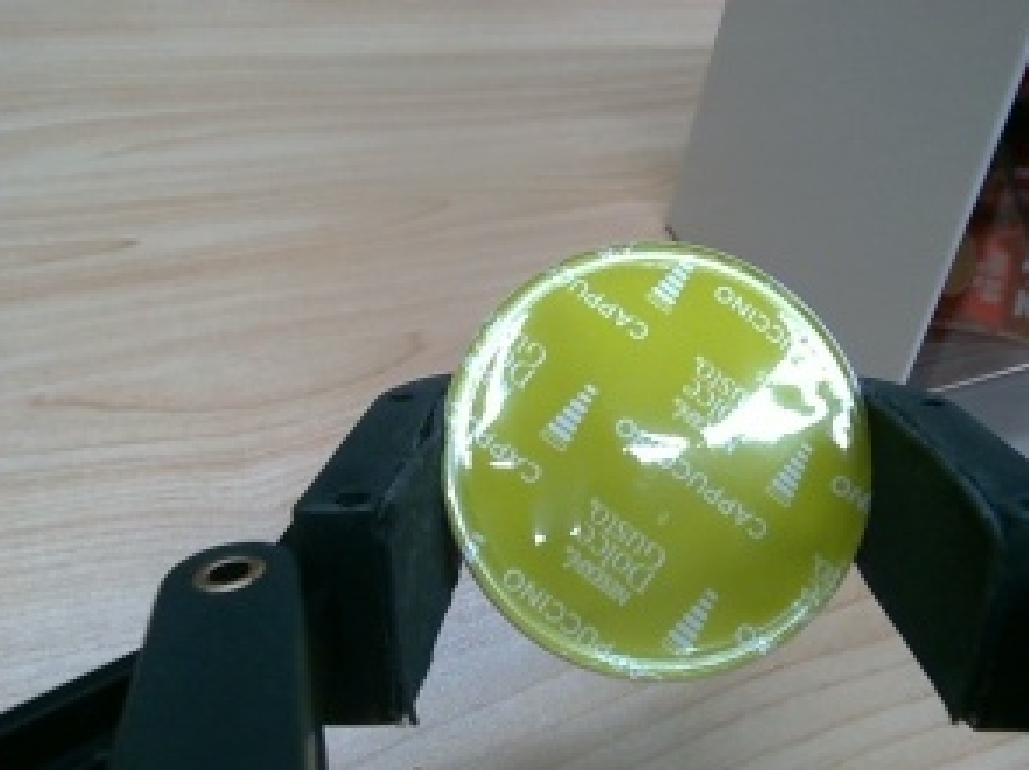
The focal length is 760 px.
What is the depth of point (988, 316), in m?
0.160
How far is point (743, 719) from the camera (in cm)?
16.7
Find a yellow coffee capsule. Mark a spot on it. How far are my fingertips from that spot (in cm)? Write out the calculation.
Where the fingertips would meet: at (646, 443), depth ≈ 11.4 cm
Yellow coffee capsule: at (656, 470), depth ≈ 8.7 cm
Forward = object depth - fingertip depth = 8.7 - 11.4 = -2.7 cm
Right of the fingertips ≈ -0.1 cm
Down from the fingertips ≈ 0.1 cm
Distance = √(forward² + right² + down²) = √((-2.7)² + (-0.1)² + 0.1²) = 2.7 cm
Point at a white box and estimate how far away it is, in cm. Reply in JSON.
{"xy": [866, 64], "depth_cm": 17.0}
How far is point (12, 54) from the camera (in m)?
0.278
